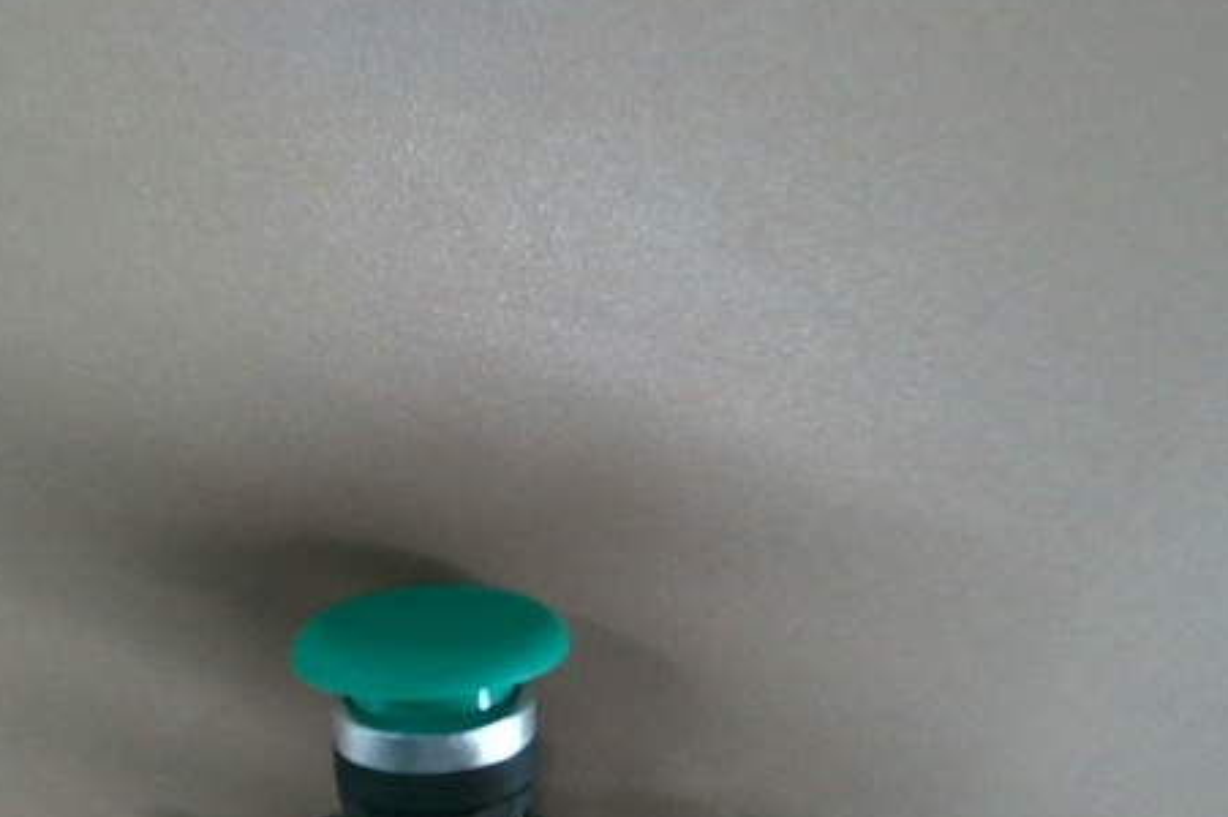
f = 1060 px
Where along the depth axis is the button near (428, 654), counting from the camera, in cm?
13.9 cm.
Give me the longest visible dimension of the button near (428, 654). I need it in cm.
3.7 cm.
